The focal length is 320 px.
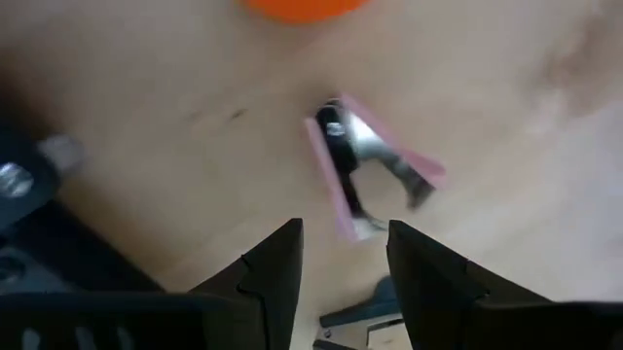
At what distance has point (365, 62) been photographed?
122 millimetres

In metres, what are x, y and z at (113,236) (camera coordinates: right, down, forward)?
(-0.085, 0.025, 0.132)

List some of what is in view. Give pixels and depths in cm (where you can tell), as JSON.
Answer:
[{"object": "dark stapler remover", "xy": [355, 316], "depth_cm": 17.4}, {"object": "orange tape", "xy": [303, 9]}]

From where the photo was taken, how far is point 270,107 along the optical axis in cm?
12.2

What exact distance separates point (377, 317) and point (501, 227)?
87 mm

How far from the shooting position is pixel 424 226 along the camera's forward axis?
16.4 cm

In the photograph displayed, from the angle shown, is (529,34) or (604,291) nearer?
(529,34)

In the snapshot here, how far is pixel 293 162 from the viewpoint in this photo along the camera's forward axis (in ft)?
0.440

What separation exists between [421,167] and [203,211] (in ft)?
0.329

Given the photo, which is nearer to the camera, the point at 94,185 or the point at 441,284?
the point at 441,284

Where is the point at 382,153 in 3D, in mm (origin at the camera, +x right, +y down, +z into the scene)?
(30, -11, 140)

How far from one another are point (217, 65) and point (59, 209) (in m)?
0.082

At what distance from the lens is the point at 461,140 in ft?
0.479

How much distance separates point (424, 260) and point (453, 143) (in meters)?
0.087

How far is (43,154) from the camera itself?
0.337ft

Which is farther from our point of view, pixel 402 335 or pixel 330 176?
pixel 402 335

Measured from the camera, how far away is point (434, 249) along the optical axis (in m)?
0.081

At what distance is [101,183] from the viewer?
0.399 feet
